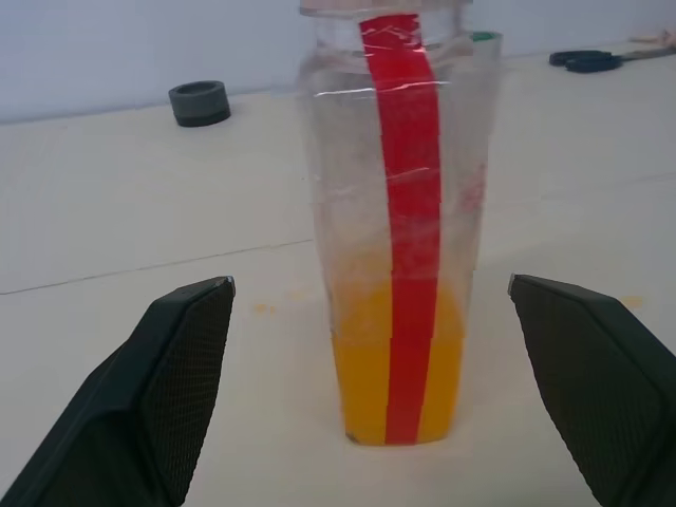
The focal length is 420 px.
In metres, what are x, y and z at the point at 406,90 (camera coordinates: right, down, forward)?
(0.015, -0.035, 0.089)

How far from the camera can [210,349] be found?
84mm

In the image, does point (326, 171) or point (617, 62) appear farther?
point (617, 62)

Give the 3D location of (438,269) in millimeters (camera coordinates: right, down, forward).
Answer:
(27, 4, 114)

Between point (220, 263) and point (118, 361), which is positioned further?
point (220, 263)

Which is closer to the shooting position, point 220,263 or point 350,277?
point 350,277

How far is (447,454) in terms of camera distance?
15.3cm

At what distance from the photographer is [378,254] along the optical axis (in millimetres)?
111

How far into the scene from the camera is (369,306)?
122 mm

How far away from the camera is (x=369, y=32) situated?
3.54 inches

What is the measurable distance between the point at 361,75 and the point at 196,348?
0.216 ft

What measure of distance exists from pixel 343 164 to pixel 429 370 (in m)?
0.075

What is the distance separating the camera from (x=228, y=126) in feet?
1.574

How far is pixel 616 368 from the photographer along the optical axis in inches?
2.60

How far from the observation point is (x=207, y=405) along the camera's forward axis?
0.081 m

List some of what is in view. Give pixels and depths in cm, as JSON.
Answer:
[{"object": "bottle", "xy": [396, 242], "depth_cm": 10.8}]

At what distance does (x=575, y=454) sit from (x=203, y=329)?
74mm

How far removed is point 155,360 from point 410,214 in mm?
67
